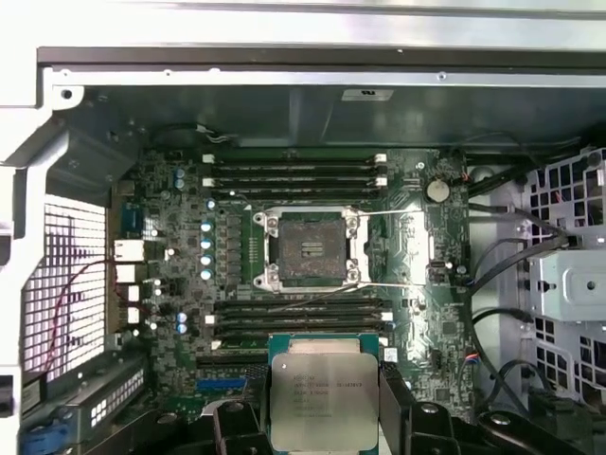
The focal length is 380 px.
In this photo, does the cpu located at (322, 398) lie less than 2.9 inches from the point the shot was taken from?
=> No
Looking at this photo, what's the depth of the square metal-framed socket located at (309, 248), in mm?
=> Its depth is about 330 millimetres.
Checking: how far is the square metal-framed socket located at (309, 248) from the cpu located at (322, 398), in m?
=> I get 0.189 metres.
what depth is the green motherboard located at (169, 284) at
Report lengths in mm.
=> Somewhere near 318 millimetres.
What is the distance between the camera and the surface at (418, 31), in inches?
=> Around 7.5 inches.
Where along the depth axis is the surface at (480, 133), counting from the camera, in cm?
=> About 30.2 centimetres.
